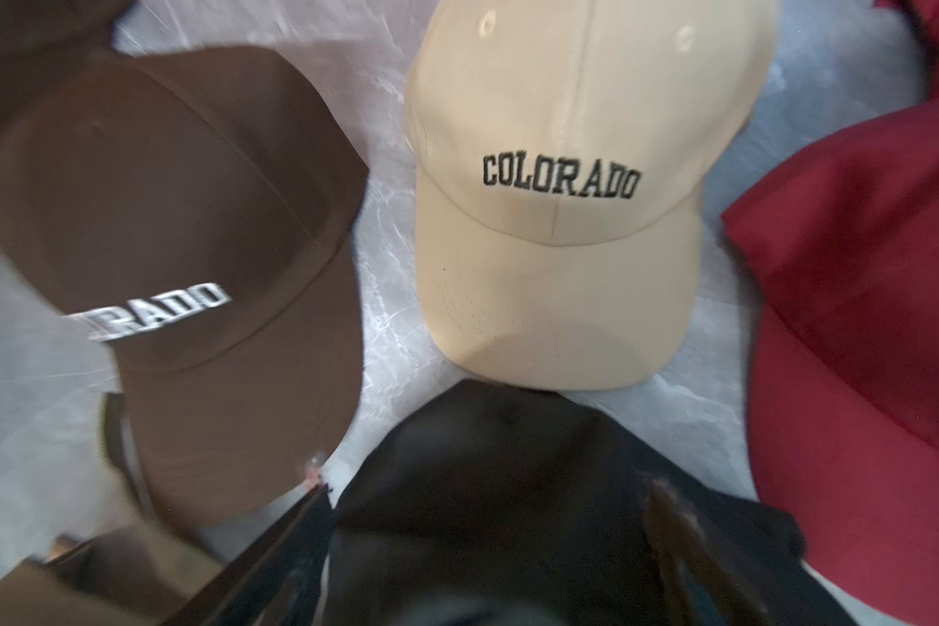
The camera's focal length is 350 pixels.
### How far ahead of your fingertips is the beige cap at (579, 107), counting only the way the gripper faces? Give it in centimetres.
Approximately 10.2 cm.

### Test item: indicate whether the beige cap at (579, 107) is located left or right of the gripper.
That's right.

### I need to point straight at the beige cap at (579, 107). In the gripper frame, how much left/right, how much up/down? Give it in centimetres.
It's 3.6 cm to the right and 9.1 cm up.

